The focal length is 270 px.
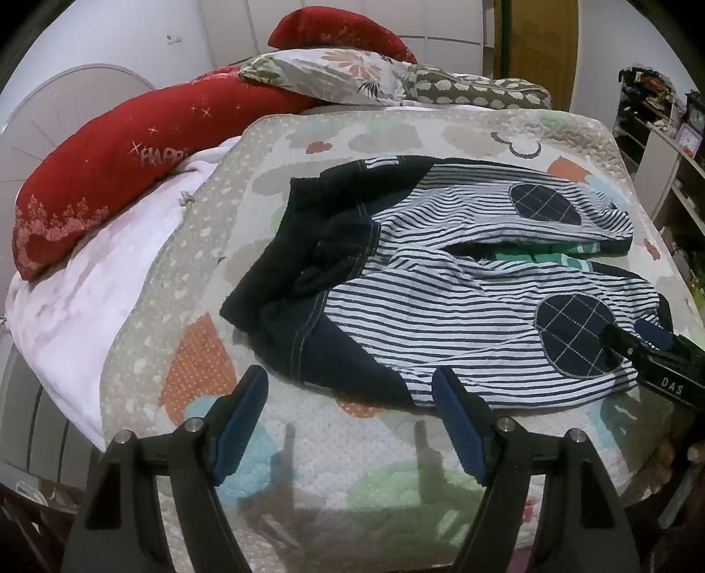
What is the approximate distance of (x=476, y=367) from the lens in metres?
0.165

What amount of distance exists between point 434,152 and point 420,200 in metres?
0.164

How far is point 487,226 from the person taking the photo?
0.699 feet

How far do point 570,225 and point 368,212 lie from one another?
0.227 meters

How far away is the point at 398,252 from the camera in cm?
21.2

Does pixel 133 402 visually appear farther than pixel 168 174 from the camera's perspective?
No

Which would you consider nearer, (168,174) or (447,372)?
(447,372)

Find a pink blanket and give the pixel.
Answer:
[88, 309]

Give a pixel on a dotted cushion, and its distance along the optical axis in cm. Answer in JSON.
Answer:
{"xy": [476, 93], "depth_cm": 48.5}

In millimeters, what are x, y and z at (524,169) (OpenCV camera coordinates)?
(229, -167, 274)

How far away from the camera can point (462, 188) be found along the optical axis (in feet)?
0.910

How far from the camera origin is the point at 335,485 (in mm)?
136

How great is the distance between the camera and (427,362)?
0.172 metres

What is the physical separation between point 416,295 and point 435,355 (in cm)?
4.9

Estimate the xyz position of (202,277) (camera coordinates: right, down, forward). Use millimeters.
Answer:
(-154, -20, 254)

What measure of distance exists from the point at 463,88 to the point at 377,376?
0.709m

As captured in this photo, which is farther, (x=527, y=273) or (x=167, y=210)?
(x=167, y=210)

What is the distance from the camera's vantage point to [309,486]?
136 mm

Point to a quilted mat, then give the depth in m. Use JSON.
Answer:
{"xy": [353, 441], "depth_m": 0.152}

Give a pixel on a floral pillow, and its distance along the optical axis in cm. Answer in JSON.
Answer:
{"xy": [335, 75], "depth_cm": 48.5}

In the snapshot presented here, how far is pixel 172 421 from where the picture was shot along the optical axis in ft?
0.508
